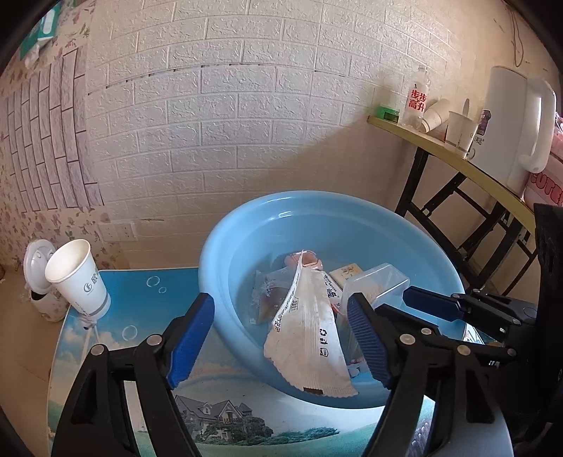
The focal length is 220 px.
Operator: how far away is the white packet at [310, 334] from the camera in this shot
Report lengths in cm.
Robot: 12.2
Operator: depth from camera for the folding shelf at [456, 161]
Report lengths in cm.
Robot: 27.7
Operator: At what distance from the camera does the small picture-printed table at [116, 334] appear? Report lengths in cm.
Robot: 17.6
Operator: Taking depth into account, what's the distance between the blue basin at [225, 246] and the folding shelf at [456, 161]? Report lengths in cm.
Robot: 40.7
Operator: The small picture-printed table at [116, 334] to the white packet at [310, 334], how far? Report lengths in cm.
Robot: 21.9
